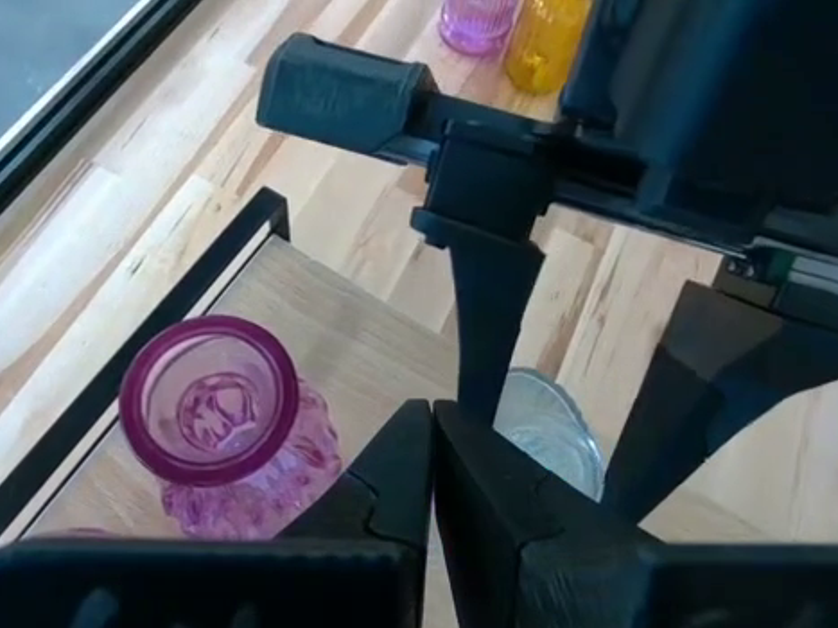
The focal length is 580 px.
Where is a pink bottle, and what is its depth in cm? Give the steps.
Location: (226, 424)
Endpoints: (160, 477), (294, 375)
Span in pixels = sqrt((294 - 160)^2 + (477 - 375)^2) = 168 px
Physical span: about 3.3 cm
Distance = focal length * physical span / span in pixels = 580 * 3.3 / 168 = 11.4 cm
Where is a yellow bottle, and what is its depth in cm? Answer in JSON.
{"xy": [553, 26], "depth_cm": 45.9}
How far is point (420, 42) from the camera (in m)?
0.522
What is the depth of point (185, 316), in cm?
21.1
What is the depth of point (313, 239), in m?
0.433
